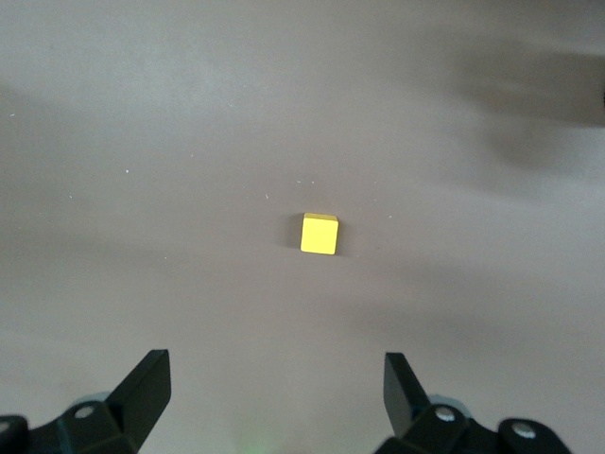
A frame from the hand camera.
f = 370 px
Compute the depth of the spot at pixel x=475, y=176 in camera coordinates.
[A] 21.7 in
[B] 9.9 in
A
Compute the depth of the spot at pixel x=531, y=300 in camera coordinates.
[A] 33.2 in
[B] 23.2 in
B
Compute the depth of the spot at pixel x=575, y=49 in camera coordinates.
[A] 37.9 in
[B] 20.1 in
B
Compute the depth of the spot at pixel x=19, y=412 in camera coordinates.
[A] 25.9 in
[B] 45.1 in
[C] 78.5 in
A
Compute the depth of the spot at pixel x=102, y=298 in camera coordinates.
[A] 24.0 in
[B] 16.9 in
A
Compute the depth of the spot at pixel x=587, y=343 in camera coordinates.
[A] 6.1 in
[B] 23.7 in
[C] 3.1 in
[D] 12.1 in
B
